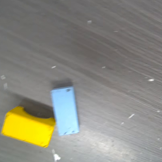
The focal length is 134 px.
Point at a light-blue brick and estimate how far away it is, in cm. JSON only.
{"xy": [65, 110], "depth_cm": 17.9}
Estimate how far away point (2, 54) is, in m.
0.175
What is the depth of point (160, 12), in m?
0.181
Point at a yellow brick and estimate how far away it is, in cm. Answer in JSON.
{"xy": [28, 126], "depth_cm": 16.4}
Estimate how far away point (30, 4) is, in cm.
16.8
